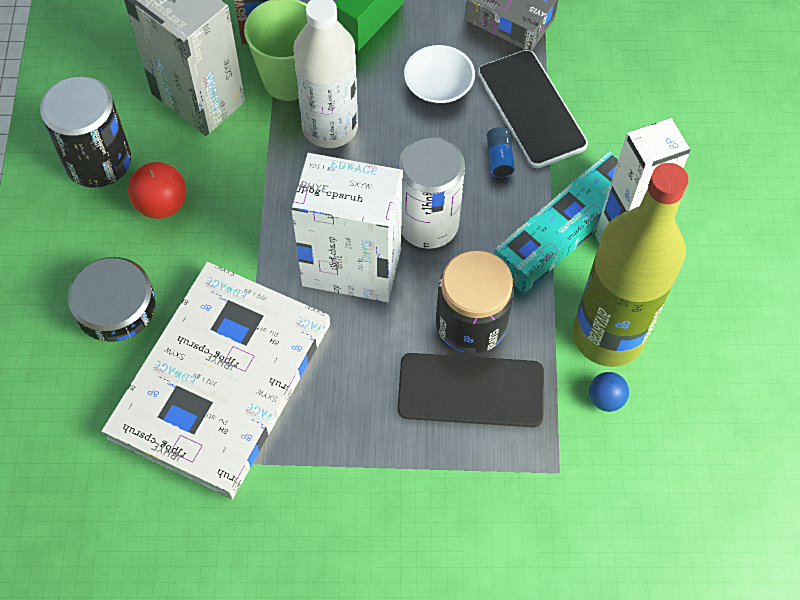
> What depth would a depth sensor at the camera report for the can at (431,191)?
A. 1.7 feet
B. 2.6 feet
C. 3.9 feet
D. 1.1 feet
C. 3.9 feet
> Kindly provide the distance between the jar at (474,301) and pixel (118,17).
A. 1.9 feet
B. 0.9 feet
A. 1.9 feet
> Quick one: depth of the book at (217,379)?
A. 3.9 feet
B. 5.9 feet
A. 3.9 feet
